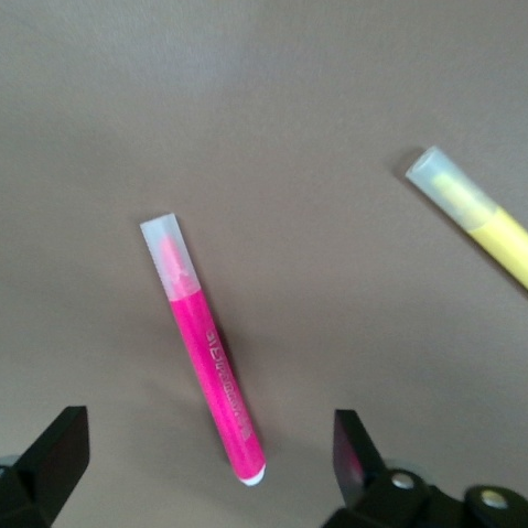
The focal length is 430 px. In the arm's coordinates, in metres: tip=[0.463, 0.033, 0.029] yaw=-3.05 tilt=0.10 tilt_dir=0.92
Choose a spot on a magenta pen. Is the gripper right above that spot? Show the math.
Magenta pen: pixel (205, 363)
Spot straight below the gripper: (222, 390)
Offset right in the picture ≈ -0.008 m
Offset up in the picture ≈ 0.013 m
Picture right, in the arm's axes = (cos(yaw), sin(yaw)) = (cos(-3.05), sin(-3.05)) = (-0.996, -0.091)
Picture up, in the arm's axes = (-sin(yaw), cos(yaw)) = (0.091, -0.996)
Move = offset right · picture right + offset up · picture up = -0.008 · (-0.996, -0.091) + 0.013 · (0.091, -0.996) = (0.009, -0.012) m
Target = tip + move = (0.463, 0.033) + (0.009, -0.012) = (0.472, 0.021) m
Distance to move = √(0.009² + (-0.012)²) = 0.015 m
Lined up (within 0.02 m)? 0.015 < 0.02, so yes
